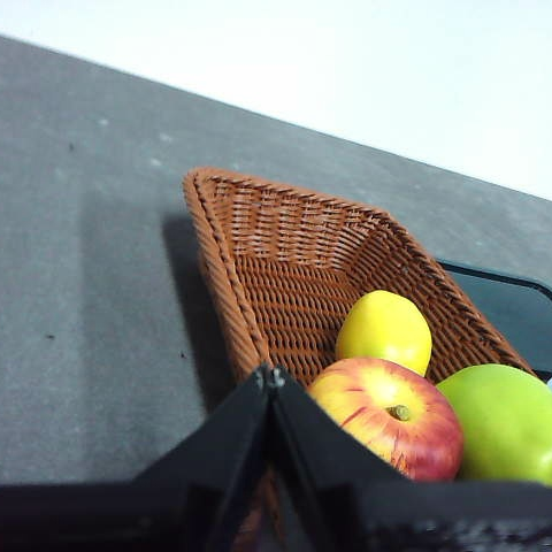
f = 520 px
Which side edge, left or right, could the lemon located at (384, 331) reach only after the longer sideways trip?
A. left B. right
A
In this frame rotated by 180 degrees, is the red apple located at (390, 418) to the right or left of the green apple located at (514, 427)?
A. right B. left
A
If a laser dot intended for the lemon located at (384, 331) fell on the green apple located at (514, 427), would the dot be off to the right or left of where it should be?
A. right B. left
A
